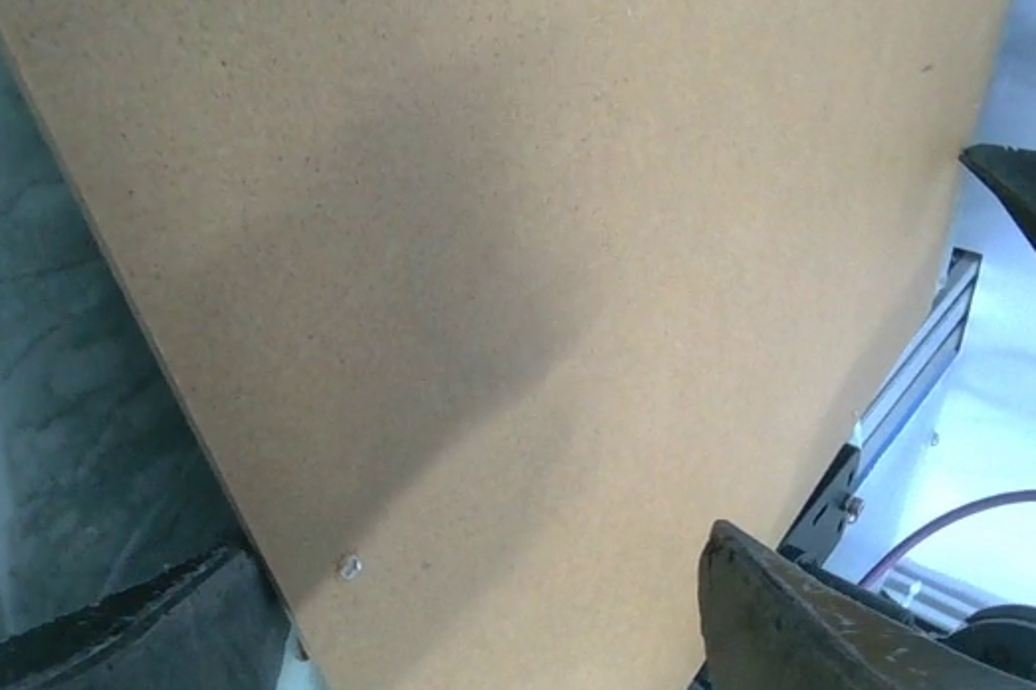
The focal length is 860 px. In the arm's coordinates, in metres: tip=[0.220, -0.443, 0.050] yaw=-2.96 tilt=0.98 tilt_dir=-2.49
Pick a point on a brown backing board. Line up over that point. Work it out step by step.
Brown backing board: at (518, 197)
Spot straight below the gripper: (380, 478)
Offset right in the image ≈ 0.037 m
Offset up in the image ≈ 0.047 m
Image right, in the arm's axes = (cos(yaw), sin(yaw)) = (cos(-2.96), sin(-2.96)) = (-0.984, -0.181)
Image up, in the arm's axes = (-sin(yaw), cos(yaw)) = (0.181, -0.984)
Move = offset right × image right + offset up × image up = 0.037 × (-0.984, -0.181) + 0.047 × (0.181, -0.984) = (-0.028, -0.053) m
Target = tip + move = (0.220, -0.443) + (-0.028, -0.053) = (0.192, -0.496) m
Length of the move = √((-0.028)² + (-0.053)²) = 0.060 m
Lined up already (within 0.02 m)? 0.060 ≥ 0.02, so no
